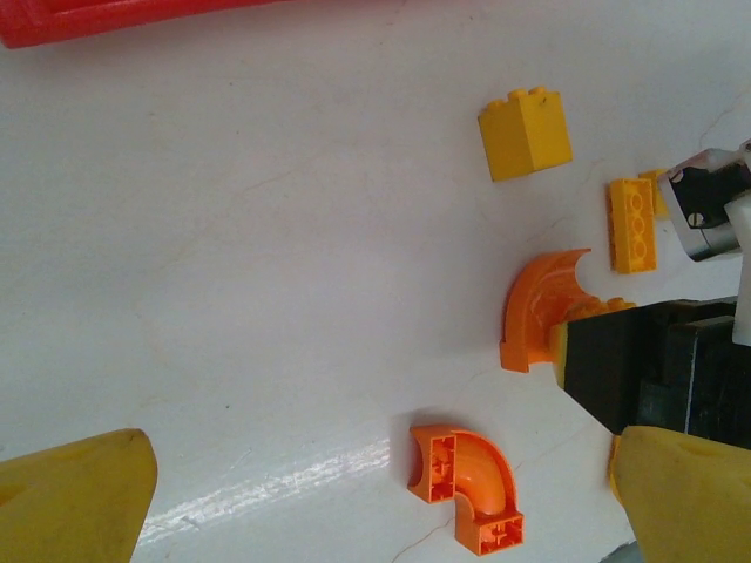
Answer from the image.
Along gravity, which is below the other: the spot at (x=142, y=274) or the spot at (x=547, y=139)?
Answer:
the spot at (x=142, y=274)
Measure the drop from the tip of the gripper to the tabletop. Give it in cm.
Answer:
roughly 11.6 cm
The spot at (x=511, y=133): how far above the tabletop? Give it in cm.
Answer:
roughly 2.1 cm
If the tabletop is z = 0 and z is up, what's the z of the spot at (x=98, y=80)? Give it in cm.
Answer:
roughly 0.0 cm
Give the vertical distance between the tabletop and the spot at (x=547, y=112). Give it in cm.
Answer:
roughly 3.1 cm
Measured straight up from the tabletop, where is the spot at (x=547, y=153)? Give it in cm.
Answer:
roughly 3.1 cm
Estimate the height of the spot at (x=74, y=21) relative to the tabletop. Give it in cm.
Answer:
roughly 3.1 cm
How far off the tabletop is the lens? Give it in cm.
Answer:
roughly 19.8 cm
